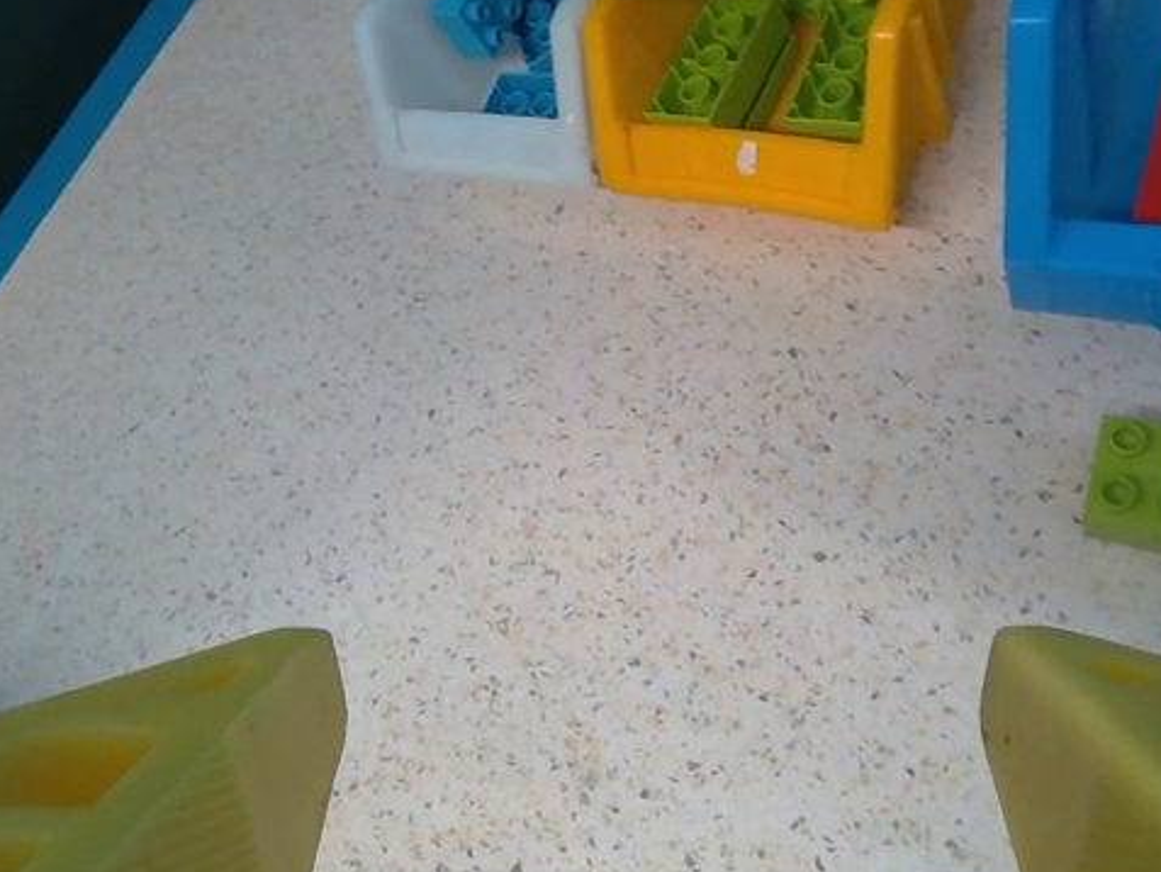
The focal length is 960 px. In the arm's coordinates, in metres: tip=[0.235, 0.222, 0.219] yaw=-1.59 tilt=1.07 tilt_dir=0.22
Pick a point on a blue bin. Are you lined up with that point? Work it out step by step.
Blue bin: pixel (1106, 8)
Where the gripper would land if lowered straight down: (967, 824)
Offset right in the picture ≈ 0.090 m
Offset up in the picture ≈ 0.218 m
Picture right, in the arm's axes = (cos(yaw), sin(yaw)) = (cos(-1.59), sin(-1.59)) = (-0.019, -1.000)
Picture up, in the arm's axes = (-sin(yaw), cos(yaw)) = (1.000, -0.019)
Move = offset right × picture right + offset up × picture up = 0.090 × (-0.019, -1.000) + 0.218 × (1.000, -0.019) = (0.216, -0.094) m
Goal = tip + move = (0.235, 0.222) + (0.216, -0.094) = (0.451, 0.128) m
Length of the move = √(0.216² + (-0.094)²) = 0.236 m
Lined up (within 0.02 m)? 0.236 ≥ 0.02, so no
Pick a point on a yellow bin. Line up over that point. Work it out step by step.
Yellow bin: pixel (850, 183)
Where the gripper would land if lowered straight down: (967, 824)
Offset right in the picture ≈ 0.001 m
Offset up in the picture ≈ 0.189 m
Picture right, in the arm's axes = (cos(yaw), sin(yaw)) = (cos(-1.59), sin(-1.59)) = (-0.019, -1.000)
Picture up, in the arm's axes = (-sin(yaw), cos(yaw)) = (1.000, -0.019)
Move = offset right × picture right + offset up × picture up = 0.001 × (-0.019, -1.000) + 0.189 × (1.000, -0.019) = (0.189, -0.005) m
Goal = tip + move = (0.235, 0.222) + (0.189, -0.005) = (0.424, 0.217) m
Length of the move = √(0.189² + (-0.005)²) = 0.189 m
Lined up already (within 0.02 m)? 0.189 ≥ 0.02, so no
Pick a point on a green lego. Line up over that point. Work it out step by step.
Green lego: pixel (1154, 495)
Where the gripper would land if lowered straight down: (967, 824)
Offset right in the picture ≈ 0.066 m
Offset up in the picture ≈ 0.075 m
Picture right, in the arm's axes = (cos(yaw), sin(yaw)) = (cos(-1.59), sin(-1.59)) = (-0.019, -1.000)
Picture up, in the arm's axes = (-sin(yaw), cos(yaw)) = (1.000, -0.019)
Move = offset right × picture right + offset up × picture up = 0.066 × (-0.019, -1.000) + 0.075 × (1.000, -0.019) = (0.074, -0.067) m
Goal = tip + move = (0.235, 0.222) + (0.074, -0.067) = (0.309, 0.155) m
Length of the move = √(0.074² + (-0.067)²) = 0.100 m
Lined up already (within 0.02 m)? 0.100 ≥ 0.02, so no
